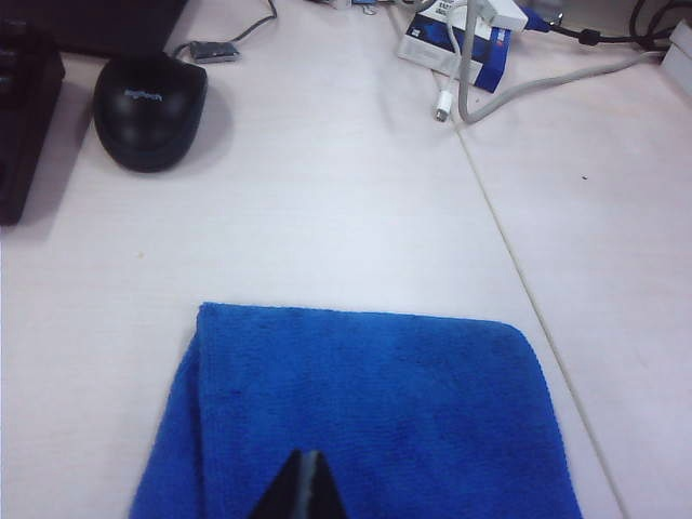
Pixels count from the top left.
camera-to-rag distance ... 8 inches.
